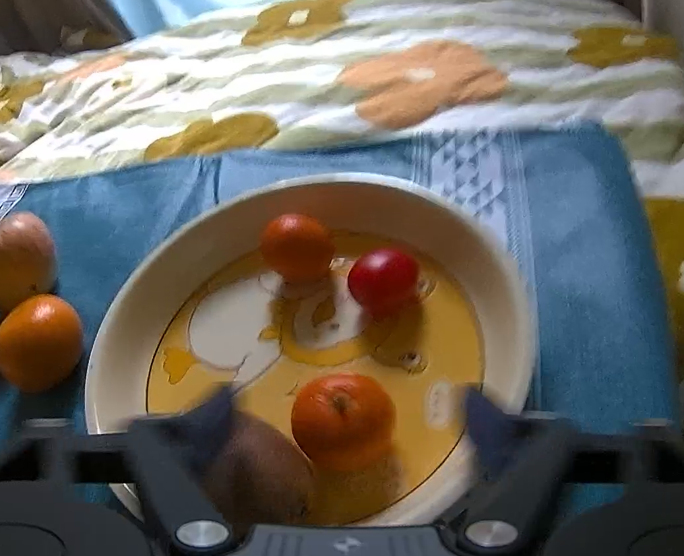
Q1. What depth does the camera see the point at (x=35, y=356) at in m?
A1. 0.230

Q2. distance camera the point at (x=75, y=409)
Measure in m.
A2. 0.238

Q3. What distance separates the point at (x=593, y=24) from the camera in m?
A3. 0.829

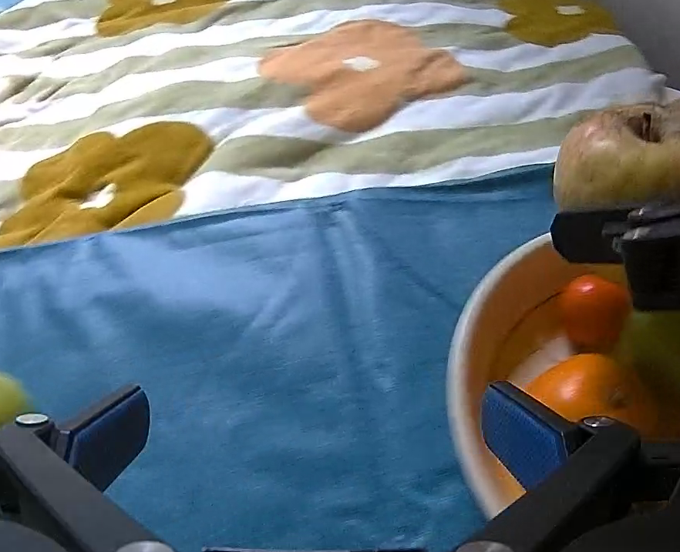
Q4. What depth does the camera see the point at (x=15, y=80) at in m?
A4. 0.841

Q5. distance camera the point at (x=116, y=281)
Measure in m.
A5. 0.310

Q6. What distance separates the point at (x=414, y=123) from the camera in m?
A6. 0.727

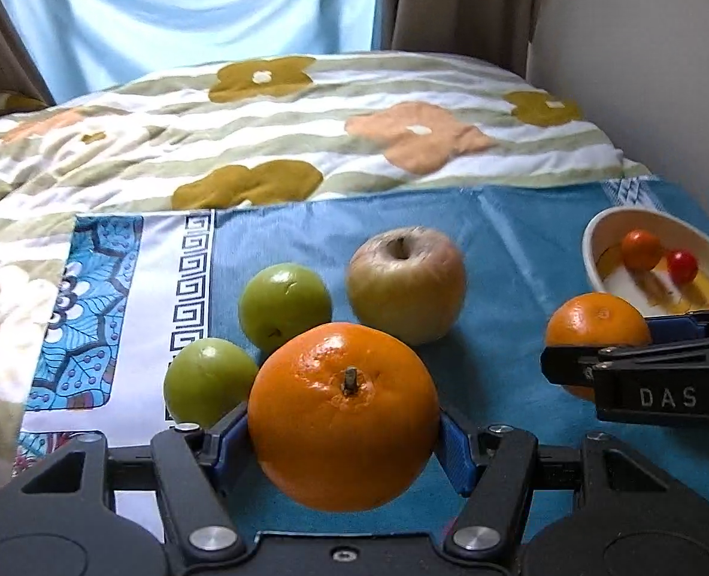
Q7. What depth does the camera see the point at (x=143, y=41) at in m?
A7. 1.249

Q8. distance camera the point at (x=200, y=182)
Measure in m.
A8. 0.752

Q9. What distance separates the point at (x=129, y=144) from the camera in m?
A9. 0.852

